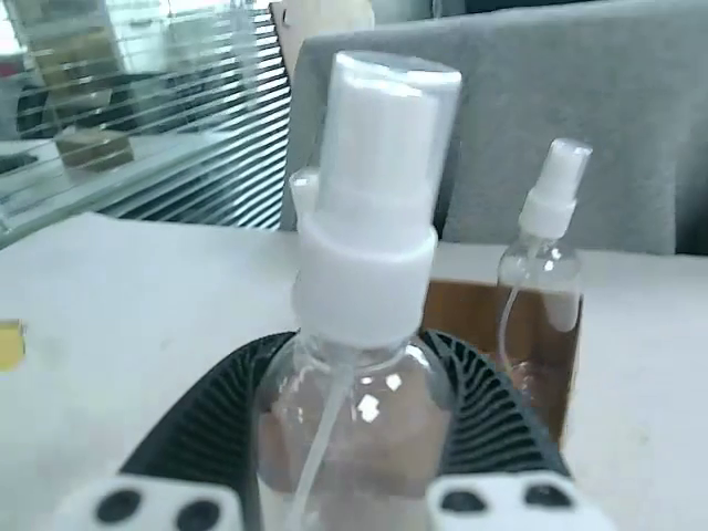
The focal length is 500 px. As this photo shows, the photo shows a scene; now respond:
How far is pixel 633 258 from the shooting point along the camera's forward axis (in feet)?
1.40

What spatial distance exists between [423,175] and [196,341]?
37.3 centimetres

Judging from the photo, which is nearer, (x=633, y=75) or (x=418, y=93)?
(x=418, y=93)

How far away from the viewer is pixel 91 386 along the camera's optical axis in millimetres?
376

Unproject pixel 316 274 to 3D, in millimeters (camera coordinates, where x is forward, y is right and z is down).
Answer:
(85, -8, 2)

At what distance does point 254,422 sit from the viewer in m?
0.10

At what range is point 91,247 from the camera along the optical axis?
64.3cm

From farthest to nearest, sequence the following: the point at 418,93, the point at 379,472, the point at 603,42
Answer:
the point at 603,42 > the point at 379,472 > the point at 418,93

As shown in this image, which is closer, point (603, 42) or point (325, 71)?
point (603, 42)

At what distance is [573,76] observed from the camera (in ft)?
1.18

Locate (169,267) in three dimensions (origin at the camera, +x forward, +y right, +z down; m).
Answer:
(0.550, -0.214, 0.002)

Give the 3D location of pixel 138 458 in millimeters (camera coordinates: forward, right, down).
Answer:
(81, -37, 31)

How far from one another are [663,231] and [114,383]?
1.475 feet

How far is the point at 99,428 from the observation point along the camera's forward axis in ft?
1.10

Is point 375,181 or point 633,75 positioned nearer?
point 375,181

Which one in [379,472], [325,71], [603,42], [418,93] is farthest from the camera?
[325,71]

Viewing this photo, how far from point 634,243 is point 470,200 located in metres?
0.14

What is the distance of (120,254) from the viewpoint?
1.985 feet

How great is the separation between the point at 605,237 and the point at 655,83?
0.439 ft

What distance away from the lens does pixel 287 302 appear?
0.45m

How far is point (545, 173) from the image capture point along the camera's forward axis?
0.23 metres

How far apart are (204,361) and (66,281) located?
27.1 cm

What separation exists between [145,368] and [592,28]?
16.03 inches
